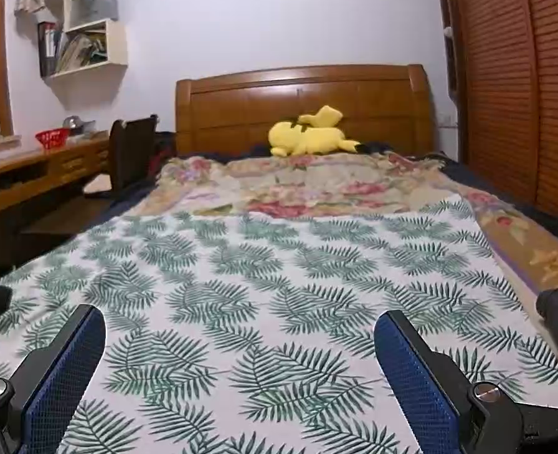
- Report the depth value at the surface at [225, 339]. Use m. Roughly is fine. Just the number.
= 0.58
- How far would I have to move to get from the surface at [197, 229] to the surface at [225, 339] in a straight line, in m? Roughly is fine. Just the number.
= 0.52
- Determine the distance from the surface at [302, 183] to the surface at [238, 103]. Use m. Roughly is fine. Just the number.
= 0.72
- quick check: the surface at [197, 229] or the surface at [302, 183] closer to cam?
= surface at [197, 229]
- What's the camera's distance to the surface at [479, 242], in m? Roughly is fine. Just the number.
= 0.80
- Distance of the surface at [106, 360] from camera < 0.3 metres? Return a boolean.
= False
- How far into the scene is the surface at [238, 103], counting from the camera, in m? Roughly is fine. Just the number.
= 2.07
